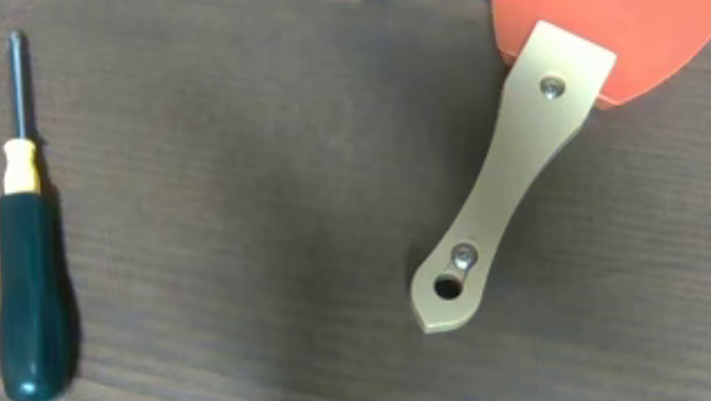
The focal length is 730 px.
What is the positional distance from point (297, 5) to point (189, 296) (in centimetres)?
12.9

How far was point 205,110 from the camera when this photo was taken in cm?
29.9

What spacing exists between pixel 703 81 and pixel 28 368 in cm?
27.8

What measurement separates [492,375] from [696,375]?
0.075 metres

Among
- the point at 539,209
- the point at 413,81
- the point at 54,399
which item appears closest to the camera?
the point at 54,399

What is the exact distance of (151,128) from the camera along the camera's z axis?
29.7cm

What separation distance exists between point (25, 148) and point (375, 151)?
13.2 centimetres

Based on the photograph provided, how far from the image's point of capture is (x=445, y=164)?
0.940 ft

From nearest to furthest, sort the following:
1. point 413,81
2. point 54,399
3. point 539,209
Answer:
point 54,399 → point 539,209 → point 413,81

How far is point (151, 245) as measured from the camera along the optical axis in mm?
280

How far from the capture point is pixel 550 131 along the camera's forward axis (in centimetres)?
27.3

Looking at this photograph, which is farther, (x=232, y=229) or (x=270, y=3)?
(x=270, y=3)

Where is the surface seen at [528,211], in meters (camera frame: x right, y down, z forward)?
(0.067, 0.005, 0.278)

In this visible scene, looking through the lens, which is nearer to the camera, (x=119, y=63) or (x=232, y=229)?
(x=232, y=229)

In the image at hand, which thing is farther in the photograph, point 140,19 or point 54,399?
point 140,19

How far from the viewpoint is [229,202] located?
0.935 feet

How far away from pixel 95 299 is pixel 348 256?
0.313ft

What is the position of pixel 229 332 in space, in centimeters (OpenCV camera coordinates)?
(-4.6, 4.9, 26.8)

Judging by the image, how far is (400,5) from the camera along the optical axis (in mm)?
312

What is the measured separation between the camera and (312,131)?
11.56 inches

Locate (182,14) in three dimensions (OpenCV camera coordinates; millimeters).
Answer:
(-71, -76, 314)

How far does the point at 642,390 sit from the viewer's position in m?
0.254

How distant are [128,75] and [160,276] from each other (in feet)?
0.283
